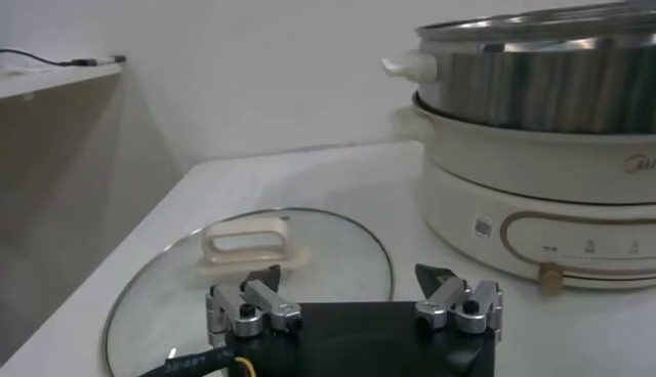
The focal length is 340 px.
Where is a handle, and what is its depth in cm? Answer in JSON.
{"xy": [242, 229], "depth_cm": 33.1}
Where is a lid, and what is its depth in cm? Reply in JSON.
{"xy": [331, 257], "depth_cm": 37.5}
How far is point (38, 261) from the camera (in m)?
0.832
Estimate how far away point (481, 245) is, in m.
0.320
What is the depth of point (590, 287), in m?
0.281
